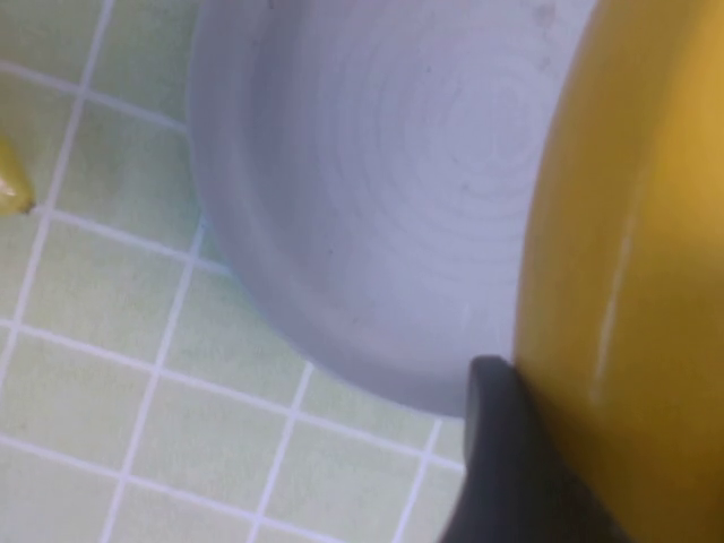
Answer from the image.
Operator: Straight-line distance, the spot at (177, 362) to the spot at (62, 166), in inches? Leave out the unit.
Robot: 2.9
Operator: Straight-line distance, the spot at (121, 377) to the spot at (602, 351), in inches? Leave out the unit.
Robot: 7.2
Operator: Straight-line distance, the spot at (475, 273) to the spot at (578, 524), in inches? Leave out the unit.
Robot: 6.6
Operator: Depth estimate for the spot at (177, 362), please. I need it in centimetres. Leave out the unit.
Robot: 23.5
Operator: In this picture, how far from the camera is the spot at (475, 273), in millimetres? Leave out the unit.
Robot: 231
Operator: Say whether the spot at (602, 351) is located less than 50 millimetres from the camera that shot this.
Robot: nope
